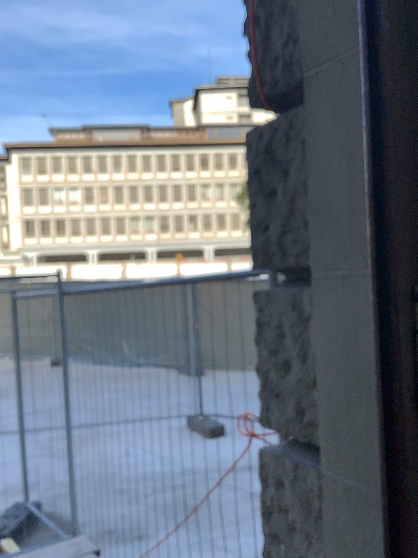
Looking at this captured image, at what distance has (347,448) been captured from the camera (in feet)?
4.57

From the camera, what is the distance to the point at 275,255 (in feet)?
5.65

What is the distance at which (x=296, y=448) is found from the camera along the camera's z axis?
1.67 meters

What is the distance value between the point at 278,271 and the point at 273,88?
0.54 meters

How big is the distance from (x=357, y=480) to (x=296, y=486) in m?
0.36

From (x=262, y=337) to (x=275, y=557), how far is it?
2.23 ft

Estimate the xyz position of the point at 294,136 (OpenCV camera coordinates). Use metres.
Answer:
(0.23, -0.38, 1.53)

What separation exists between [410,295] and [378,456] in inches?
11.5

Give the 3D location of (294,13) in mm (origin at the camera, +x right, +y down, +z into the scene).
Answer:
(227, -705, 1531)

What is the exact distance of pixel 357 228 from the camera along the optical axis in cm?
132

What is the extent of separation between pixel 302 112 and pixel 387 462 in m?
0.91

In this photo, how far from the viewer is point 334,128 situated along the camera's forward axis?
1.39 meters

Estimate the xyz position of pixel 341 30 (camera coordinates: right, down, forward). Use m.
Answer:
(0.31, -0.58, 1.34)

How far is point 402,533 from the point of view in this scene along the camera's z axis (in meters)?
1.00

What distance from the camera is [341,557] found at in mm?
1448

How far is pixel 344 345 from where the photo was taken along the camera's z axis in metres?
1.39

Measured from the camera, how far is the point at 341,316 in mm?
1401
